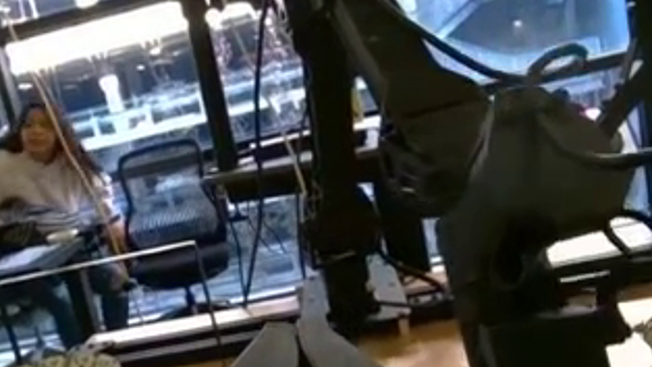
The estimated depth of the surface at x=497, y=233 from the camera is 345 millimetres.
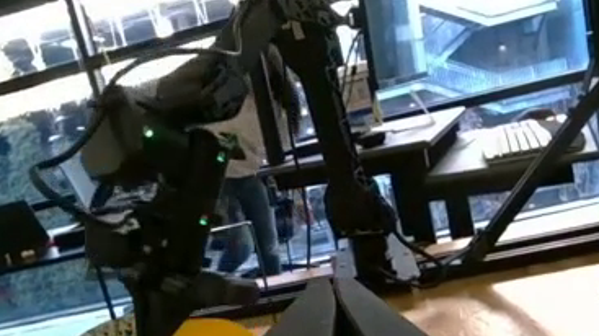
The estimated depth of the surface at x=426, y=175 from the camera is 1188 millimetres.
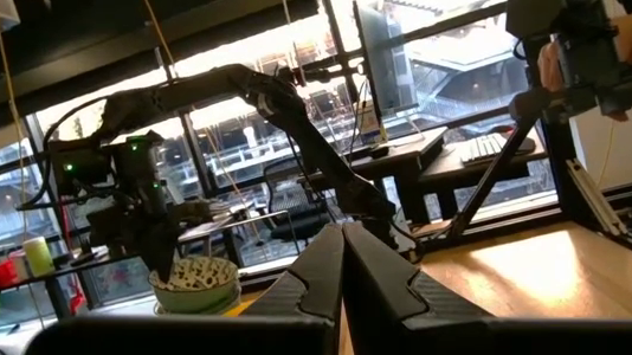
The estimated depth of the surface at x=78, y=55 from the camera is 3183 millimetres.
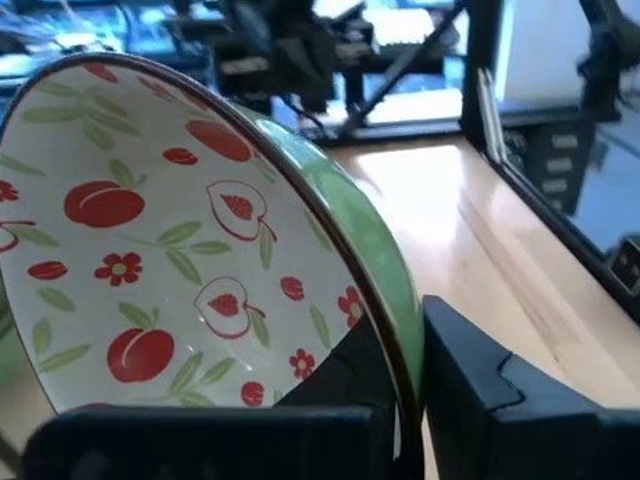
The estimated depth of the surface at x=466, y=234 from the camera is 539 millimetres.
